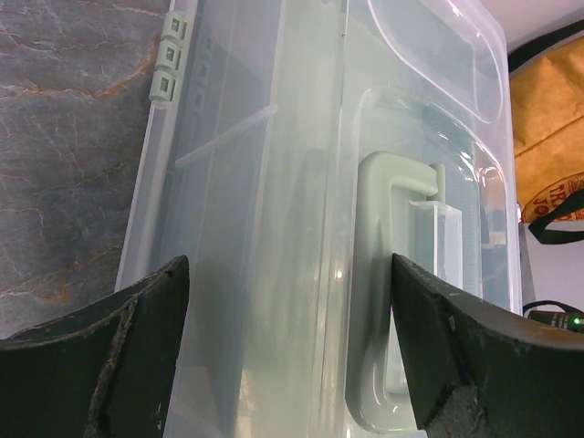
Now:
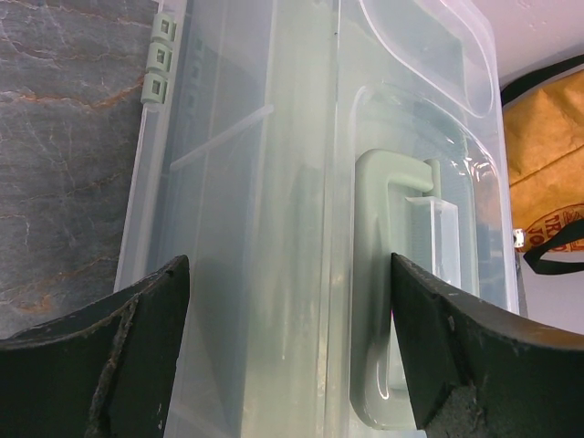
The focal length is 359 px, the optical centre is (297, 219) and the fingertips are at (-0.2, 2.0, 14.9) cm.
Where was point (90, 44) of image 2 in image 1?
[88, 32]
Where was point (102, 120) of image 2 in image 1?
[105, 110]
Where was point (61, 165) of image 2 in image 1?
[69, 157]
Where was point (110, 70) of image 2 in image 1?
[110, 58]
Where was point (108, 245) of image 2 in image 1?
[119, 233]
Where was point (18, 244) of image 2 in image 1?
[34, 236]
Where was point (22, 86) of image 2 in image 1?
[24, 79]
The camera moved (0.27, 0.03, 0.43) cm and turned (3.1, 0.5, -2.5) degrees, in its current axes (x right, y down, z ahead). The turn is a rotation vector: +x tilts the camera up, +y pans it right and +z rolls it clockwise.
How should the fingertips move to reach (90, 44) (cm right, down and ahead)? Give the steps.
Same point in image 1: (88, 32)
Lens distortion: small
Without the rotation = (88, 32) rotated by (-3.1, -0.5, 2.5) degrees = (97, 46)
Parallax in x = 97 - 90 = 7 px, too small to triangulate
Depth ≈ 28.1 cm
Right of the camera ≈ -16.4 cm
Down from the camera ≈ -14.0 cm
Offset = (right, down, depth) - fingertips = (-16.4, -14.0, 28.1) - (-0.2, 2.0, 14.9) = (-16.2, -16.0, 13.2) cm
Is that point where the fingertips would close? no
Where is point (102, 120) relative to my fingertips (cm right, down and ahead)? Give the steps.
Same point in image 1: (105, 110)
Lens distortion: small
Without the rotation = (105, 110) rotated by (-3.1, -0.5, 2.5) degrees = (108, 122)
Parallax in x = 108 - 102 = 6 px, too small to triangulate
Depth ≈ 27.9 cm
Right of the camera ≈ -15.3 cm
Down from the camera ≈ -7.8 cm
Offset = (right, down, depth) - fingertips = (-15.3, -7.8, 27.9) - (-0.2, 2.0, 14.9) = (-15.1, -9.8, 13.0) cm
Is that point where the fingertips would close? no
